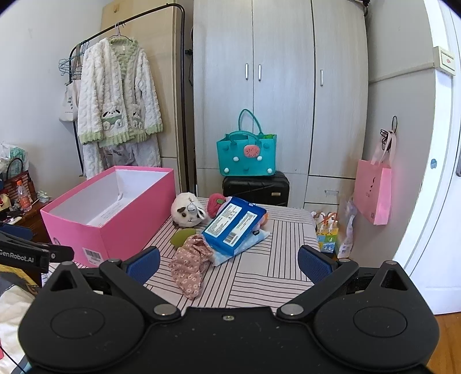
The Euclidean distance from the white plush toy at (188, 212) to the pink box at (122, 191) measures 10.3 inches.
The true width of the white plush toy at (188, 212) is 2.6 inches.
Measured from the camera, the closer of the pink box at (122, 191) and the white plush toy at (188, 212) is the white plush toy.
The teal bag at (245, 153) lies at roughly 39.9 inches from the camera.
